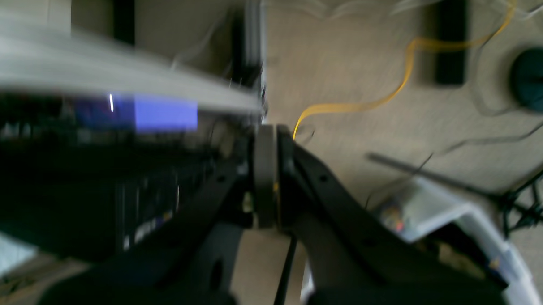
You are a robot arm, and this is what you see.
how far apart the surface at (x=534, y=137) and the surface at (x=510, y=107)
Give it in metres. about 0.110 m
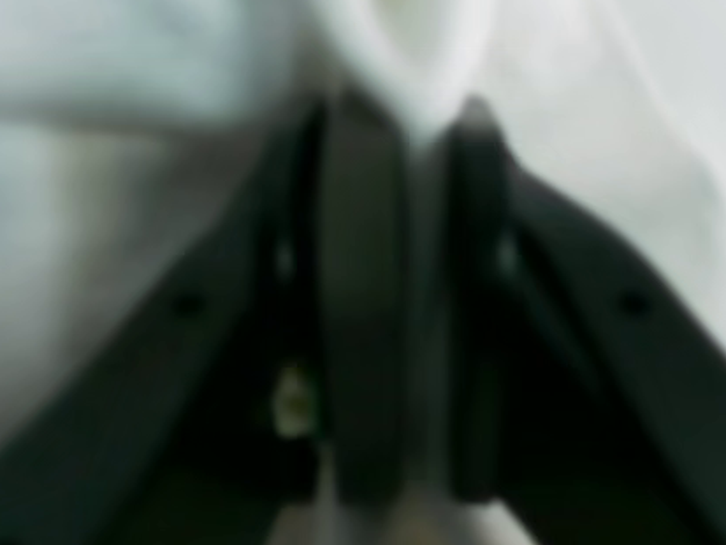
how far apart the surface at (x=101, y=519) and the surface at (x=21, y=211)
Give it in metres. about 0.066 m
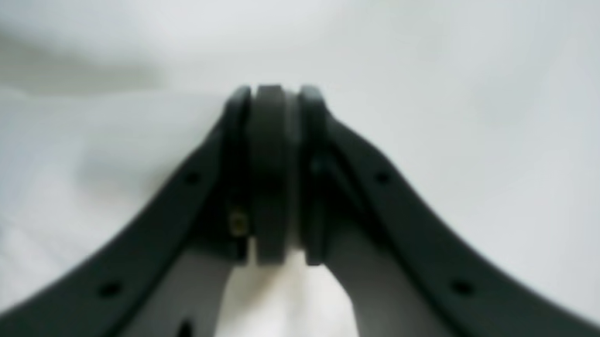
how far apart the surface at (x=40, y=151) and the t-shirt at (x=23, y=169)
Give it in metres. about 0.013 m
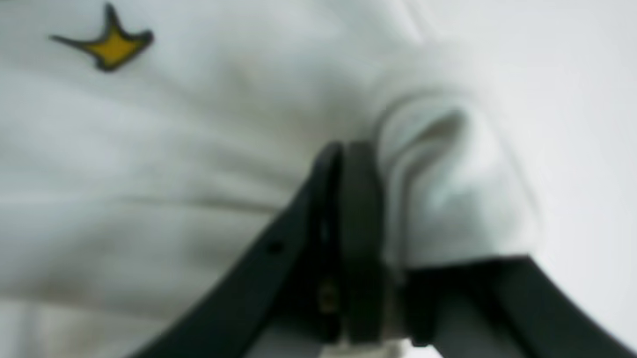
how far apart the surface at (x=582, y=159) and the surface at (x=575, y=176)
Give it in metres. about 0.013 m
